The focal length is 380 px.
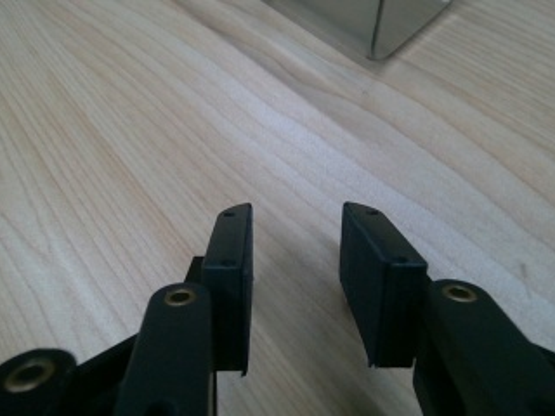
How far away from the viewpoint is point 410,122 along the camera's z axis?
0.131 m

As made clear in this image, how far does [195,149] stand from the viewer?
0.437 ft

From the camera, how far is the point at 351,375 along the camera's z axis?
10.0cm

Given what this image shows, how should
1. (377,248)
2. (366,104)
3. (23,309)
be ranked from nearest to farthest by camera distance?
(377,248)
(23,309)
(366,104)

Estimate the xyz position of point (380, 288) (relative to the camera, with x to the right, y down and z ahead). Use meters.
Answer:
(0.019, 0.015, 0.071)

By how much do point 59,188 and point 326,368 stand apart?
10.8 cm

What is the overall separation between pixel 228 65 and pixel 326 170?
6.2 cm

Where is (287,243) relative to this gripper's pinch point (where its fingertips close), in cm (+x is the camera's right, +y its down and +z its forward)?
(-0.3, 0.4, 0.4)

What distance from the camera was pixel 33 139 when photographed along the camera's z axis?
141 millimetres

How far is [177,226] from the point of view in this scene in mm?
122

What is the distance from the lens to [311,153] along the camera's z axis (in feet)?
0.423

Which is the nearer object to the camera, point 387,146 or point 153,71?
point 387,146

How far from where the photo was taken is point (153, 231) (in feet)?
0.398

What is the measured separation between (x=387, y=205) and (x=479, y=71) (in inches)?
2.53

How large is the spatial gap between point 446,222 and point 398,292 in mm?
54

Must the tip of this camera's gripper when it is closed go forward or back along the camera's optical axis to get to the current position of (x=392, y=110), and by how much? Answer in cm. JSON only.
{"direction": "forward", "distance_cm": 2.1}

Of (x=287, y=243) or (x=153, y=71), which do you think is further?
(x=153, y=71)

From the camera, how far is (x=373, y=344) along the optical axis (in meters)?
0.075

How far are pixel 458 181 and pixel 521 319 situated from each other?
4.3 cm

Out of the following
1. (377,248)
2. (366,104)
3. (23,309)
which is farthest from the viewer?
(366,104)

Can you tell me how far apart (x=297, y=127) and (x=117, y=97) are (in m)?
0.073

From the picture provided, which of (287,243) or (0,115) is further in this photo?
(0,115)

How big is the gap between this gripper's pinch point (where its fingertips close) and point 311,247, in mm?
8

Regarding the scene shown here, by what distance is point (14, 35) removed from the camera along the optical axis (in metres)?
0.167

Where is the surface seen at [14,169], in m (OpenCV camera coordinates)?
(-0.098, -0.015, 0.136)

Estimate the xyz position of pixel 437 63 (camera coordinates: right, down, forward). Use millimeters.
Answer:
(59, -53, 140)

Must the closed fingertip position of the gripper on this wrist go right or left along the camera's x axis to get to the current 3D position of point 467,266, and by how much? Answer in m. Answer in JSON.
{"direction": "right", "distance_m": 0.049}
